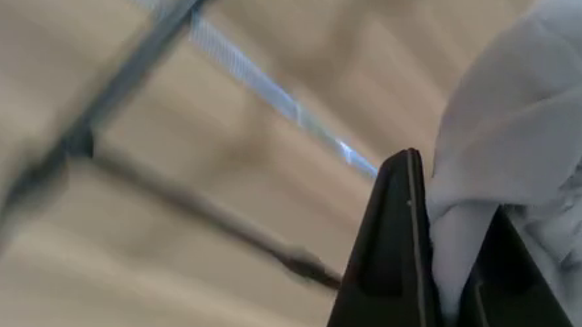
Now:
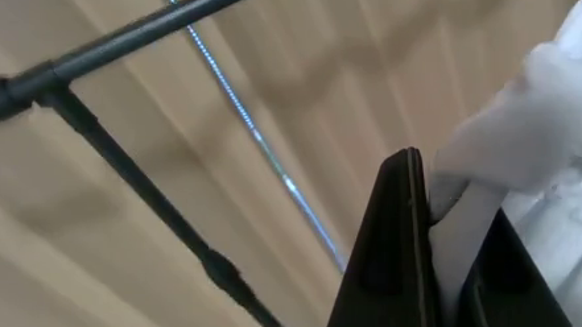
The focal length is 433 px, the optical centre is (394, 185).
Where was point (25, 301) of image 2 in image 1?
[155, 317]
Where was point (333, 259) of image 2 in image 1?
hidden
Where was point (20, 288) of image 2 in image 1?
[147, 308]
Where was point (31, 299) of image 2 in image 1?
[159, 315]
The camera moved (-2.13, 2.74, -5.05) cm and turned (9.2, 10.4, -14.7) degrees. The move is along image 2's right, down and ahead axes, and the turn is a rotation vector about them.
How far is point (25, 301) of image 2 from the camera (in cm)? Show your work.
Same point in image 1: (155, 317)
Lens distortion: small
Corrected for the turn = (155, 317) rotated by (-9.2, -10.4, 14.7) degrees = (-21, 330)
Disparity in x = -21 - 25 = -46 px
Pixels from centre = -21 - 394 = -415 px
Depth = (focal length × move right - pixels from centre × move ahead) / disparity = (433 × (-2.13) - (-415) × (-5.05)) / (-46) = (-922.29 - 2095.75) / (-46) = -3018.04 / (-46) = 65.6 cm
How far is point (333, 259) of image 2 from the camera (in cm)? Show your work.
Same point in image 1: hidden, so can't triangulate
Estimated depth ≈ 90.2 cm
